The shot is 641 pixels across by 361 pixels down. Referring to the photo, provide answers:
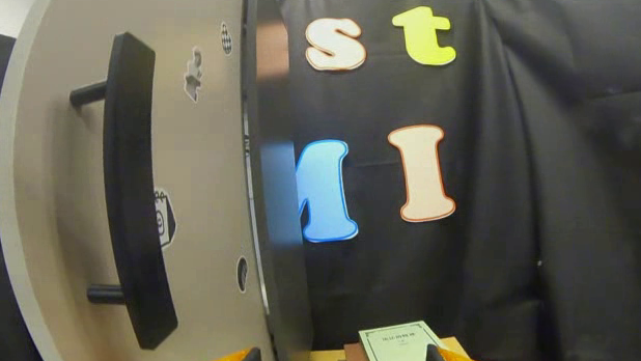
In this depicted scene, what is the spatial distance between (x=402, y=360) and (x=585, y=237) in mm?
514

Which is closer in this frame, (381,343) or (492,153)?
(381,343)

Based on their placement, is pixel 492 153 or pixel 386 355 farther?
pixel 492 153

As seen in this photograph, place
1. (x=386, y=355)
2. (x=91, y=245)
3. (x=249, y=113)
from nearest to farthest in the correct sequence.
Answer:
(x=91, y=245) → (x=249, y=113) → (x=386, y=355)

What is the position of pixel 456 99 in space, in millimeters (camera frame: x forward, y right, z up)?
(852, 375, 268)

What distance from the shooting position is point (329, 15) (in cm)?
91.2

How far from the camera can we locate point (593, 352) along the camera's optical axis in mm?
461

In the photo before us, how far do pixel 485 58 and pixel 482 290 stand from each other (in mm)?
748

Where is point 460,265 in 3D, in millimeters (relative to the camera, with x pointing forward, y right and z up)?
(802, 372, -250)

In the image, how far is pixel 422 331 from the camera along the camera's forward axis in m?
0.61

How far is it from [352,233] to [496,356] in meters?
0.57

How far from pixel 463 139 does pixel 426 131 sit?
0.342ft

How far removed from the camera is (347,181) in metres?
0.84

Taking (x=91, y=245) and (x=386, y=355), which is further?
(x=386, y=355)

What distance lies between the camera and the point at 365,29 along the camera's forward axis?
90.0 cm

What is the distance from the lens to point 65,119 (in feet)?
0.37

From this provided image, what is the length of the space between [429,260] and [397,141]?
0.36 metres

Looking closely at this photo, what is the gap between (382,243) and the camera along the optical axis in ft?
2.69

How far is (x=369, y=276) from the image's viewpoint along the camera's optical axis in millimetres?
812

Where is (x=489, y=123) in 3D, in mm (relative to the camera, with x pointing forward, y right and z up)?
(801, 446, 183)

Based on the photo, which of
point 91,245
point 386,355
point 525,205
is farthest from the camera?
point 525,205

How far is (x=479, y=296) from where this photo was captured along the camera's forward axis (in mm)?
765

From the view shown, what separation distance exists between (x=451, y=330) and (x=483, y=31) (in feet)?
3.33
